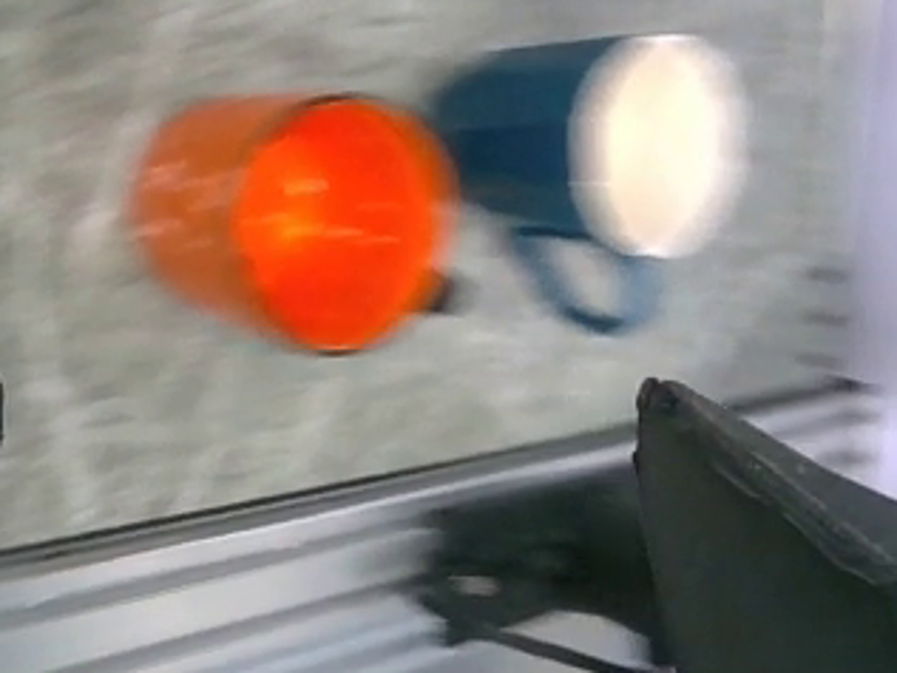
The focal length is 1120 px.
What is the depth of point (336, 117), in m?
0.377
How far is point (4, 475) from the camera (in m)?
0.397
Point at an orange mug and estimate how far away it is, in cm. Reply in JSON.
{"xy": [290, 214], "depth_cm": 43.2}
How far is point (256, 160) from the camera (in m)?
0.346
